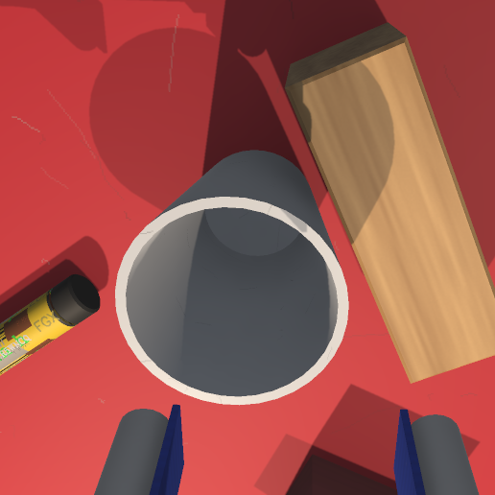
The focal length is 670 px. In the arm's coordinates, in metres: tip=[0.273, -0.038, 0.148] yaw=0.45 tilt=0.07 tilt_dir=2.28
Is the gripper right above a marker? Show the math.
Marker: pixel (24, 333)
Where the gripper would land: (302, 196)
Gap right in the picture ~ -0.111 m
Gap up in the picture ~ -0.057 m
Picture right, in the arm's axes = (cos(yaw), sin(yaw)) = (cos(0.45), sin(0.45)) = (0.900, 0.435)
Picture up, in the arm's axes = (-sin(yaw), cos(yaw)) = (-0.435, 0.900)
Move = gap right * picture right + gap up * picture up = -0.111 * (0.900, 0.435) + (-0.057) * (-0.435, 0.900) = (-0.075, -0.100) m
Goal = tip + move = (0.273, -0.038) + (-0.075, -0.100) = (0.198, -0.138) m
Distance to move = sqrt((-0.075)**2 + (-0.100)**2) = 0.125 m
Lined up (within 0.02 m)? 0.125 >= 0.02, so no
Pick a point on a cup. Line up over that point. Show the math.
Cup: pixel (235, 285)
Where the gripper would land: (302, 196)
Gap right in the picture ~ -0.024 m
Gap up in the picture ~ -0.029 m
Picture right, in the arm's axes = (cos(yaw), sin(yaw)) = (cos(0.45), sin(0.45)) = (0.900, 0.435)
Picture up, in the arm's axes = (-sin(yaw), cos(yaw)) = (-0.435, 0.900)
Move = gap right * picture right + gap up * picture up = -0.024 * (0.900, 0.435) + (-0.029) * (-0.435, 0.900) = (-0.009, -0.037) m
Goal = tip + move = (0.273, -0.038) + (-0.009, -0.037) = (0.264, -0.075) m
Distance to move = sqrt((-0.009)**2 + (-0.037)**2) = 0.038 m
Lined up already (within 0.02 m)? 0.038 >= 0.02, so no
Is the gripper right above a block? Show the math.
Block: pixel (399, 200)
Where the gripper would land: (302, 196)
Gap right in the picture ~ 0.031 m
Gap up in the picture ~ 0.016 m
Picture right, in the arm's axes = (cos(yaw), sin(yaw)) = (cos(0.45), sin(0.45)) = (0.900, 0.435)
Picture up, in the arm's axes = (-sin(yaw), cos(yaw)) = (-0.435, 0.900)
Move = gap right * picture right + gap up * picture up = 0.031 * (0.900, 0.435) + 0.016 * (-0.435, 0.900) = (0.021, 0.028) m
Goal = tip + move = (0.273, -0.038) + (0.021, 0.028) = (0.294, -0.010) m
Distance to move = sqrt(0.021**2 + 0.028**2) = 0.035 m
Lined up (within 0.02 m)? 0.035 >= 0.02, so no
